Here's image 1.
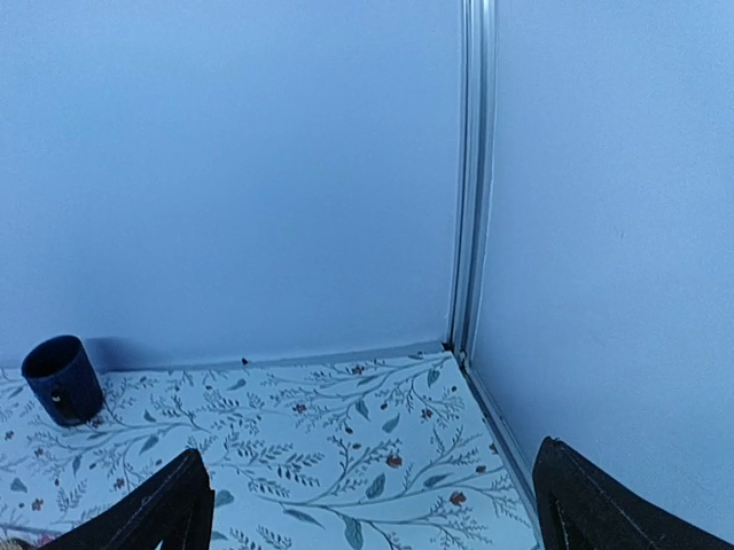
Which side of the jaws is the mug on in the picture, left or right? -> Left
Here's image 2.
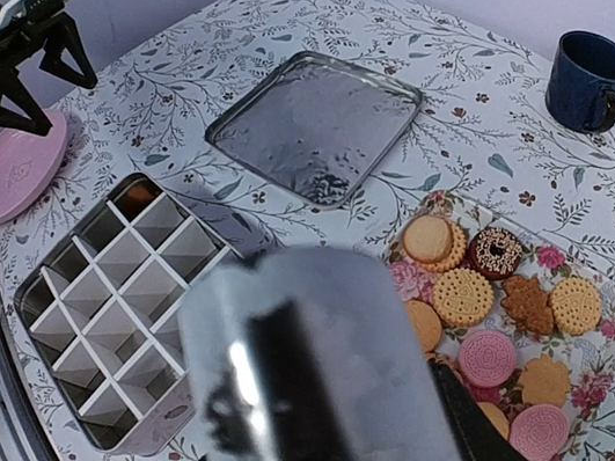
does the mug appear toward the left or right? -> Right
